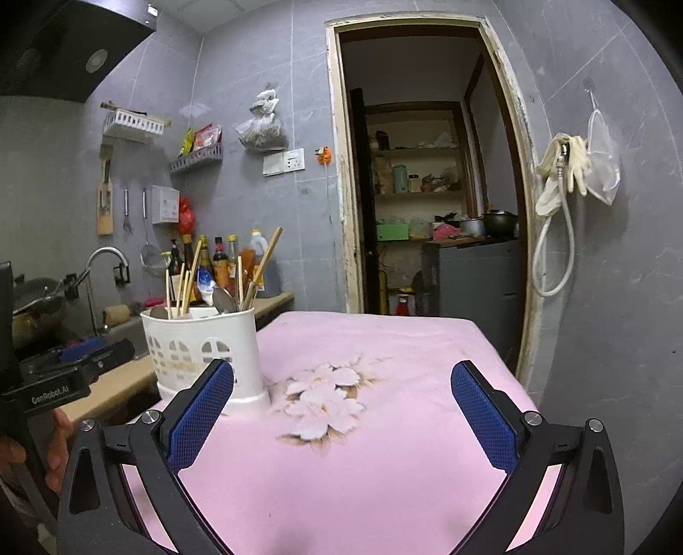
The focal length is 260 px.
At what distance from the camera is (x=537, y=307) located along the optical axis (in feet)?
2.536

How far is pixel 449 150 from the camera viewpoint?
1843 millimetres

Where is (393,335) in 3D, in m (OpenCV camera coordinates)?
(0.105, 0.097, 0.490)

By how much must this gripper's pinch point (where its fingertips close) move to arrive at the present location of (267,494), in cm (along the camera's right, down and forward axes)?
(-6.1, 13.8, 3.2)

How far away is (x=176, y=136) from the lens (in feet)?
3.015

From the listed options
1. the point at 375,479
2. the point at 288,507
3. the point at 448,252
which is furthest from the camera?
the point at 448,252

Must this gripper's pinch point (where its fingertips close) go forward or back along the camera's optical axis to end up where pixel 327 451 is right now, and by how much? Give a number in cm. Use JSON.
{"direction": "forward", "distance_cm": 8.9}

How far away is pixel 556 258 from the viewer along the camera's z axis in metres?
0.715

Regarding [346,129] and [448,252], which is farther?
[448,252]

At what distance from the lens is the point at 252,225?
3.223 feet

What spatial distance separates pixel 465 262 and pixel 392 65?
161.0 cm

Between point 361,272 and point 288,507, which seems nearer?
point 288,507

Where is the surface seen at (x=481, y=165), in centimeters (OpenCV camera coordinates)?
(107.9, -89.9, 162.3)

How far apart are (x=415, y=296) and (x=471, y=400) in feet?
6.171

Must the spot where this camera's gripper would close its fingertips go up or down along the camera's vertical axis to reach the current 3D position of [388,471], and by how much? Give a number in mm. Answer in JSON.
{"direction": "down", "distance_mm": 127}

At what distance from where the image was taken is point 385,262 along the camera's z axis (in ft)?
7.138

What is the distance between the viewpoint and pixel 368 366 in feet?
1.273

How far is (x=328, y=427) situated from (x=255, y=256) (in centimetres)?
75.0

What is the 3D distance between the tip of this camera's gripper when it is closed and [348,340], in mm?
364

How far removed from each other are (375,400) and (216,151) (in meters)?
1.079

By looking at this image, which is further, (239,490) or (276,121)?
(276,121)

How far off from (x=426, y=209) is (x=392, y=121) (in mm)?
863

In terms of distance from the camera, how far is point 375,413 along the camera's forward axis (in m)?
0.276

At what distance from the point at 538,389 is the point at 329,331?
0.977 meters

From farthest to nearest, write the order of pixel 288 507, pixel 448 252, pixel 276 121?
pixel 448 252
pixel 276 121
pixel 288 507

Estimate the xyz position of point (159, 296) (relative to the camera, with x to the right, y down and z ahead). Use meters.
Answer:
(-0.744, 0.046, 0.906)

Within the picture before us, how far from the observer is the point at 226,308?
30.9 cm
